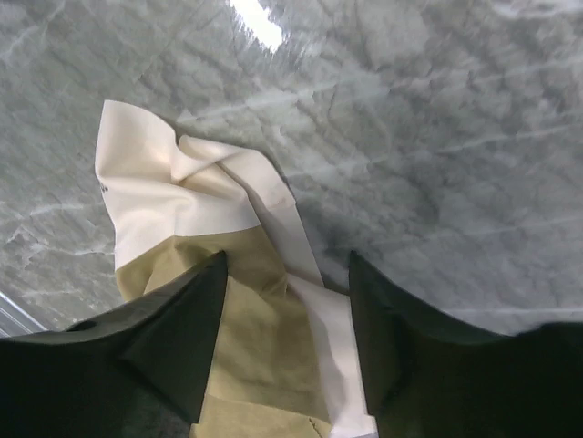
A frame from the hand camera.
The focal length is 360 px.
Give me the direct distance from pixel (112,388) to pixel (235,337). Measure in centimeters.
8.8 cm

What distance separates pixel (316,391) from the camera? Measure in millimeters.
165 mm

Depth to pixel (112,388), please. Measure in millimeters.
61 mm

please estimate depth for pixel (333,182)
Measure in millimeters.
134 mm

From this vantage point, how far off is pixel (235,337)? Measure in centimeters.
14.7 cm

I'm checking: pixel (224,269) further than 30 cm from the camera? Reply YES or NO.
NO

